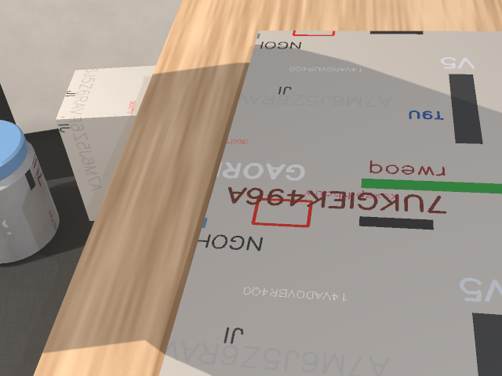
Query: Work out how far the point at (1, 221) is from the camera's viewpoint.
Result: 0.564 m.
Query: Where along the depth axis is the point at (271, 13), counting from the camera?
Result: 0.384 m.
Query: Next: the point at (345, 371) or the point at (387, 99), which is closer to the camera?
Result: The point at (345, 371).
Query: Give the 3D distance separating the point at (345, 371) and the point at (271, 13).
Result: 0.238 m.
